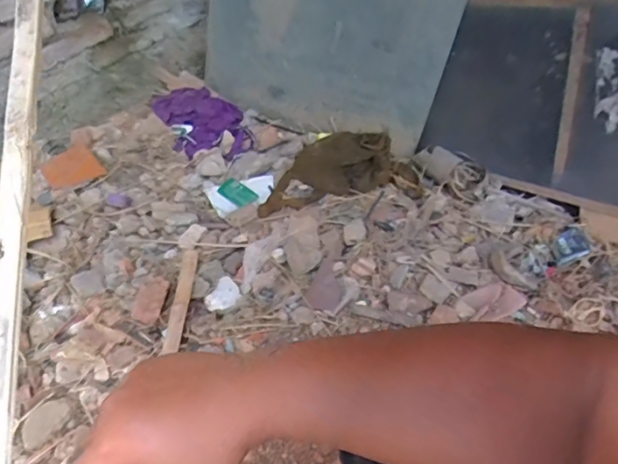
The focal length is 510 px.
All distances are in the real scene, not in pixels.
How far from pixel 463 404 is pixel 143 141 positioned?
121.1cm

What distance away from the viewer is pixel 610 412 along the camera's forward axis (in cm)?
28.8

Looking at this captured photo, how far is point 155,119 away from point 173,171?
218 mm

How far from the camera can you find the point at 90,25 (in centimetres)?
128.0

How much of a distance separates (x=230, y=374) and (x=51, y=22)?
123.4 centimetres

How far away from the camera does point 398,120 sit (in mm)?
1189

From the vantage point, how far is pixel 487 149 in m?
1.09

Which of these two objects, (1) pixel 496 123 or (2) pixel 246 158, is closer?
(1) pixel 496 123

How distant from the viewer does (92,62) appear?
133.3cm

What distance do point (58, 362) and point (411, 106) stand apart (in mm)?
899

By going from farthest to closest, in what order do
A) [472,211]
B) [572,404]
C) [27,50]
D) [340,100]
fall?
[340,100] → [472,211] → [27,50] → [572,404]

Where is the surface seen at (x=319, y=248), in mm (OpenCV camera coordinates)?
(23, 34, 1063)

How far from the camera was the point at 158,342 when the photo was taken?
3.077ft

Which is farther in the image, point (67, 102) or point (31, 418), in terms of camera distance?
point (67, 102)

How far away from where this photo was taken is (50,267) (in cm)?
106.0

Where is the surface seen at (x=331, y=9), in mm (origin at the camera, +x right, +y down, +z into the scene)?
(53, -526, 1204)

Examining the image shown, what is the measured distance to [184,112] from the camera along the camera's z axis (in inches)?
54.60

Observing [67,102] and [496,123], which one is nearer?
[496,123]

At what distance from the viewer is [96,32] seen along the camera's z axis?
4.254 ft

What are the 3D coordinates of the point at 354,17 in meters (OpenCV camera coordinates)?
(0.104, -0.494, 1.172)

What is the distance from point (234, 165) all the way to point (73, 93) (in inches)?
18.12

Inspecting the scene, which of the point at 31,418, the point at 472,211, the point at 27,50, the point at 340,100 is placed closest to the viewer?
the point at 27,50

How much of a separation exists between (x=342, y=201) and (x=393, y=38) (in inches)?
15.08
